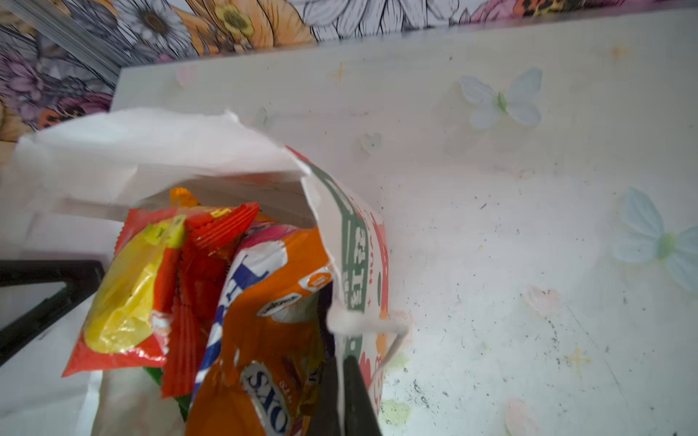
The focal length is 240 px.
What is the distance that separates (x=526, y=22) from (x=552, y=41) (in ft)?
0.17

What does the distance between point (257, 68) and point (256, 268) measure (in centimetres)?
48.6

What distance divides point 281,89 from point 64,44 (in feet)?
1.53

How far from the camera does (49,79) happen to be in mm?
485

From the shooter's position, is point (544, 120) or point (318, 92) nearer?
point (544, 120)

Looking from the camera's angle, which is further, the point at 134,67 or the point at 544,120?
the point at 134,67

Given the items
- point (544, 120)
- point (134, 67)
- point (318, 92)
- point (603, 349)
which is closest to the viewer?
point (603, 349)

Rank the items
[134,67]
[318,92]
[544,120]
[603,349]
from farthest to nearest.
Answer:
[134,67] → [318,92] → [544,120] → [603,349]

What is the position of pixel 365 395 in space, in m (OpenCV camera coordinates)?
(0.007, 0.044, 0.070)

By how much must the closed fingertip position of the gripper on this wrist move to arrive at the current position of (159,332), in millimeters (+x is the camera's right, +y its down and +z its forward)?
(-82, -8, 17)

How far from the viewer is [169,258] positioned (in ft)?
0.36

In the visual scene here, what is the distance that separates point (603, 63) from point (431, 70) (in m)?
0.21

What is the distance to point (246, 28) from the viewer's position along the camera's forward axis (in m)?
0.45

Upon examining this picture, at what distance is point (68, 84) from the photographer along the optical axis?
20.13 inches

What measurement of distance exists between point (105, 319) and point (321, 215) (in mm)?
107

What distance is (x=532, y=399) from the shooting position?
27.7cm

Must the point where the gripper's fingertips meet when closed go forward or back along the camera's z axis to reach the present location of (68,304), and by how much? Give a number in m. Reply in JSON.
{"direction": "forward", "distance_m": 0.036}

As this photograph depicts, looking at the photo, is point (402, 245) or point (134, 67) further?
point (134, 67)

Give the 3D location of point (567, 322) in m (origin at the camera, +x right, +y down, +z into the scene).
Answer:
(0.261, 0.099, 0.282)

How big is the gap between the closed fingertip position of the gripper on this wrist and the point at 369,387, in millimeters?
30

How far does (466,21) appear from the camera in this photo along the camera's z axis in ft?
1.29

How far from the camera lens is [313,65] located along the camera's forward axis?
0.43 metres

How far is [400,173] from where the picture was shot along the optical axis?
0.36 meters

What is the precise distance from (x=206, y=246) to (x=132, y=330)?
4.5 cm

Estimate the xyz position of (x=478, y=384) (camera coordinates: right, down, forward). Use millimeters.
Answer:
(163, 171, 291)

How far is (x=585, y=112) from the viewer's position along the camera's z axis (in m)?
0.32

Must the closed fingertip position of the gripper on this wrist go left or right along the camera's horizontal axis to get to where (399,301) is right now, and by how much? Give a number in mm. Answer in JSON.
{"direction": "right", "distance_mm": 78}
